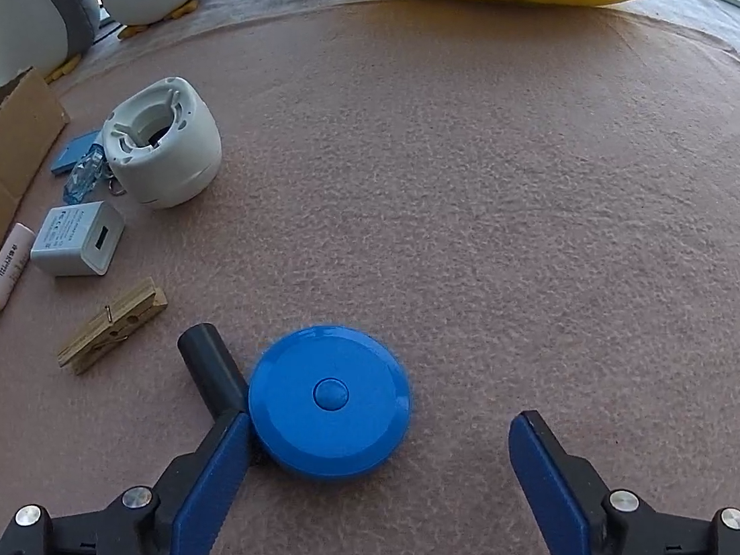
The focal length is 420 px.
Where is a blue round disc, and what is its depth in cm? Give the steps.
Position in the image: (330, 397)
Edge pixels: (250, 413), (408, 391)
Span in pixels = sqrt((408 - 250)**2 + (413 - 391)**2) = 160 px
Real span ~ 4.7 cm
Distance from the camera = focal length * real span / span in pixels = 420 * 4.7 / 160 = 12.3 cm
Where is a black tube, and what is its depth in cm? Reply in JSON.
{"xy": [222, 385], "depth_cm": 12.9}
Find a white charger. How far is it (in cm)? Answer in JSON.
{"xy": [76, 240], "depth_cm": 15.8}
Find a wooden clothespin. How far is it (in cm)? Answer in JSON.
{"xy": [144, 300], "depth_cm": 15.0}
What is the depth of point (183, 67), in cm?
25.8
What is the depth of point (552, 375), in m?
0.132
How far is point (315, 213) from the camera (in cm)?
17.3
